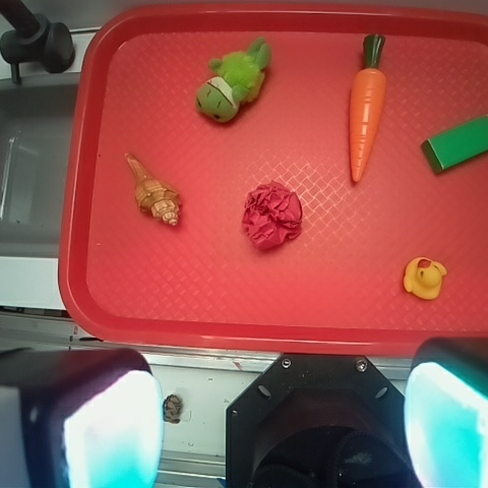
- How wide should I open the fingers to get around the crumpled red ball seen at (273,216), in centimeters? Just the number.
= 4.5
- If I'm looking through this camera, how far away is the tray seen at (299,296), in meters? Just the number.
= 0.265
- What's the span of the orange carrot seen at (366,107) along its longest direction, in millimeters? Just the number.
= 120
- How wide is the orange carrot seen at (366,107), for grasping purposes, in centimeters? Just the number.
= 2.6
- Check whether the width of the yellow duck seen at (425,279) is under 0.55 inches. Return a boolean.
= false
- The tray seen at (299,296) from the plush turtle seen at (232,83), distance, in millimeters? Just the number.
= 177
